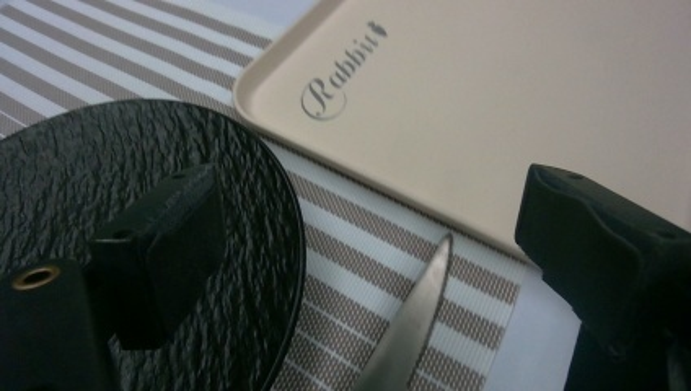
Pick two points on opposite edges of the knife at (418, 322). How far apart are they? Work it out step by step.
True span ~ 1.7 cm
Edge pixels: (398, 310), (432, 330)
Span in the image = sqrt((432 - 398)**2 + (330 - 310)**2) = 39 px
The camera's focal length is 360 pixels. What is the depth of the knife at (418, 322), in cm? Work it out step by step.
Depth = focal length * true span / span in the image = 360 * 1.7 / 39 = 15.7 cm
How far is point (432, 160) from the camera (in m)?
0.20
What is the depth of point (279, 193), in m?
0.17
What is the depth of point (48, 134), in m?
0.20
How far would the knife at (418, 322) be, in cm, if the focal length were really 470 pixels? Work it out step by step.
Depth = focal length * true span / span in the image = 470 * 1.7 / 39 = 20.5 cm
